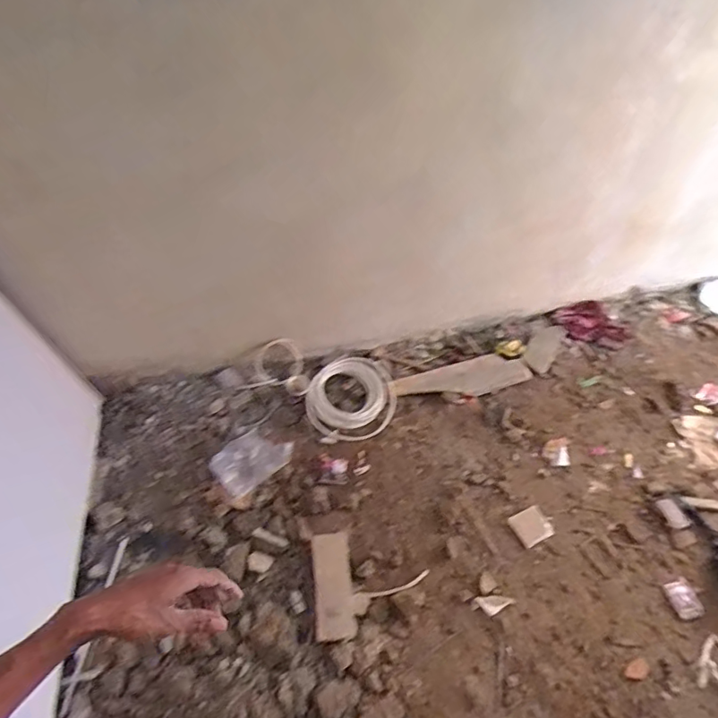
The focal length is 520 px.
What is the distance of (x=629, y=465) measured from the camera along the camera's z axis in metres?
1.734

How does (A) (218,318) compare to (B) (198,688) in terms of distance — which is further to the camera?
(A) (218,318)

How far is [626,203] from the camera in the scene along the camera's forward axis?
6.046 feet

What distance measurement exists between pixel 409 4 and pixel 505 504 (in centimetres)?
137.5

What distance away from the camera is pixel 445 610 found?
4.742 feet

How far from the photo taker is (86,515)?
1.575 m

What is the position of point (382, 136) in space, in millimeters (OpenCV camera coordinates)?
(66, -622, 1454)

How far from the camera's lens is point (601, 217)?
73.91 inches

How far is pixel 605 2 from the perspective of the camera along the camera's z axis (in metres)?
1.328

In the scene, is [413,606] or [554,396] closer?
[413,606]

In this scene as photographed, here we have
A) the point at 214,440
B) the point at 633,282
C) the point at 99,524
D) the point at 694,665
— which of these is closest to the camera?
the point at 694,665

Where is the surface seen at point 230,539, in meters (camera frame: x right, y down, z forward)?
(-0.387, 0.543, 1.567)

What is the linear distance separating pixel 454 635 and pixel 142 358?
4.330 ft

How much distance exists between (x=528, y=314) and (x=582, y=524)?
868 mm

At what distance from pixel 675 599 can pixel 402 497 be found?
81.1cm

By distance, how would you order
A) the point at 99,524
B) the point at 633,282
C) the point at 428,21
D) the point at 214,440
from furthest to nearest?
the point at 633,282 > the point at 214,440 > the point at 99,524 > the point at 428,21

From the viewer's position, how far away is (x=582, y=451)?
69.89 inches

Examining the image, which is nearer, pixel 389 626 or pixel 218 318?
pixel 389 626

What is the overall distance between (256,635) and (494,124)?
159.8 cm

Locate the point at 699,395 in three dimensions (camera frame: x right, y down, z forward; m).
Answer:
(1.241, 0.132, 1.894)

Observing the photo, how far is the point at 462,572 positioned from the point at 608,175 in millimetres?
1379

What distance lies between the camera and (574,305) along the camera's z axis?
2.163m

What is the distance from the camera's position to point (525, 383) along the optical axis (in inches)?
77.06
